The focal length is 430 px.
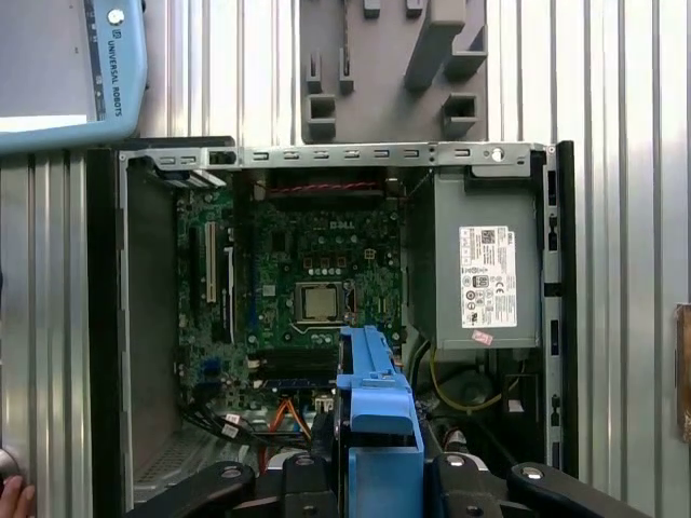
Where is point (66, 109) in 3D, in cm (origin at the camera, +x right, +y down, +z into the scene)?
(-29.8, -16.5, 45.0)

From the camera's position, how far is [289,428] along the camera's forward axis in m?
0.43

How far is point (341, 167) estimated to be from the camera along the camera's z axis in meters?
0.31

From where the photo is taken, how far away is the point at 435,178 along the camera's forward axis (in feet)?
1.07

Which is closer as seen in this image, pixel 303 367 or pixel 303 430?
pixel 303 430

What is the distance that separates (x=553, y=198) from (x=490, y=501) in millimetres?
278

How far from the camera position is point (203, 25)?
481 mm

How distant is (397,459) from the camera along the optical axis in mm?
118

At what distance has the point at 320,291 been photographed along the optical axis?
46.1 centimetres

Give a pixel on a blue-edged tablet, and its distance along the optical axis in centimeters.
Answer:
[109,65], 44.3 centimeters

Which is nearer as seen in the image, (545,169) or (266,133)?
(545,169)

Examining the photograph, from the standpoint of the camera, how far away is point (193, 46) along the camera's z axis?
48.0 cm

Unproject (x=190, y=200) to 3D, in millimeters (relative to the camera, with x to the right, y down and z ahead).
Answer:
(-169, -69, 464)

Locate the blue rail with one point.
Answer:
(373, 400)

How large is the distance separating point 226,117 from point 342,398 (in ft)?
1.38

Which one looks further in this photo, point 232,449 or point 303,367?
point 303,367

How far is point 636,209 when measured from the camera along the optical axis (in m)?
0.48

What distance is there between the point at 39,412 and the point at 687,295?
2.480ft

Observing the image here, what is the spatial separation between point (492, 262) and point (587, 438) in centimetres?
30.5
